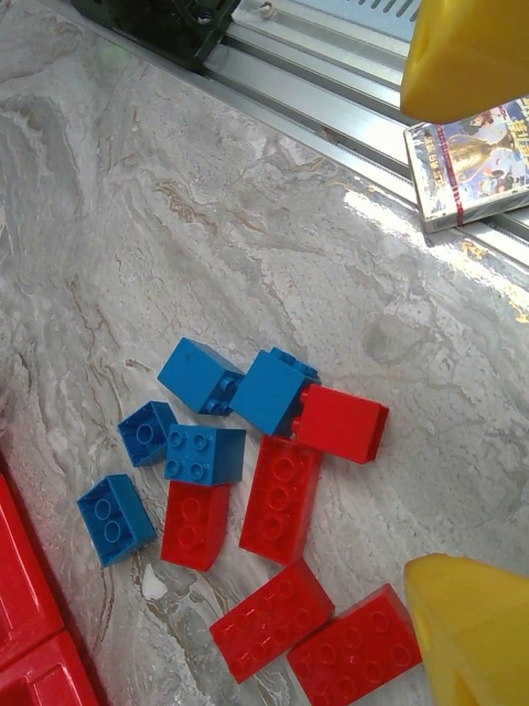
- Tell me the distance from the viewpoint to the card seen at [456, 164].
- Close to 23.3 cm.
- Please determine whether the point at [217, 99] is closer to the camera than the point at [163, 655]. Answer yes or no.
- No.
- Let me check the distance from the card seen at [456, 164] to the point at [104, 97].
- 32.6 cm
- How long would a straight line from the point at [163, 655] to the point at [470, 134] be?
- Just about 35.8 cm.
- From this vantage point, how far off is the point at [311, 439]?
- The point at [311, 439] sits about 22.6 cm away.
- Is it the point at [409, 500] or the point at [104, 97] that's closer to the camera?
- the point at [409, 500]
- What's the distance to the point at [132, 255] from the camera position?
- I'd say 34.2 cm.
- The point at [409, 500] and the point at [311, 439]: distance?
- roughly 6.3 cm
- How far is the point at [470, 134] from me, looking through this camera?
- That's 23.2 cm.
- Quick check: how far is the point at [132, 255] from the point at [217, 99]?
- Close to 14.0 cm.
